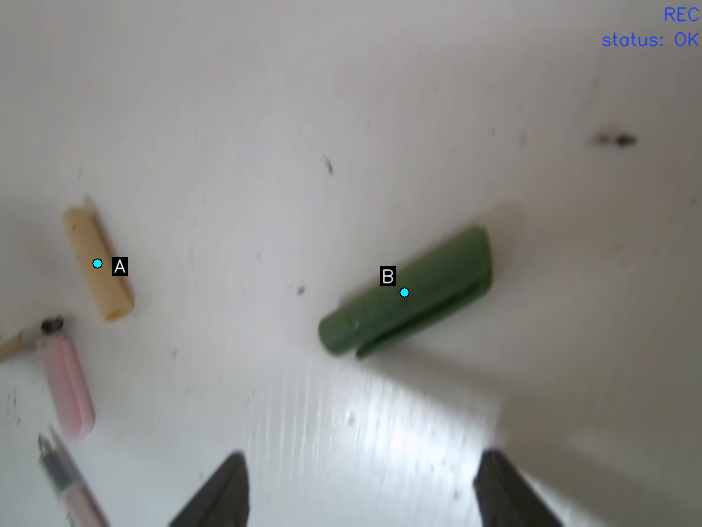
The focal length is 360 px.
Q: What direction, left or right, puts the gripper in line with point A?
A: left
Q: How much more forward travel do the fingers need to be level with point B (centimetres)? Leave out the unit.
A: 2.7
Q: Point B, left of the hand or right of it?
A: right
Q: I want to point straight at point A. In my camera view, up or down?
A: up
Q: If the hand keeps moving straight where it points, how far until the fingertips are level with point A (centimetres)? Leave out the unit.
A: 9.6
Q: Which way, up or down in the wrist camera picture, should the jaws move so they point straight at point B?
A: up
